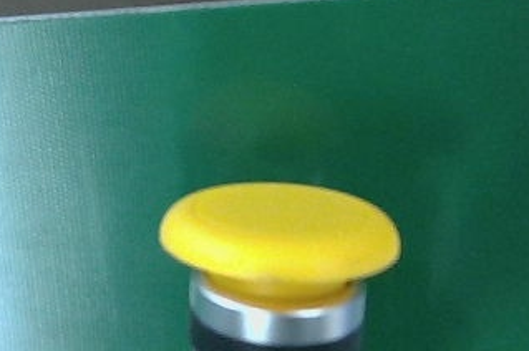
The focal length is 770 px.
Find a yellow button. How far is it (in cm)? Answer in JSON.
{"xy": [276, 244], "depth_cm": 12.8}
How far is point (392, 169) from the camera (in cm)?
16.2
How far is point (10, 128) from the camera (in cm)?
15.6
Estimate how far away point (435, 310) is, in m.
0.157
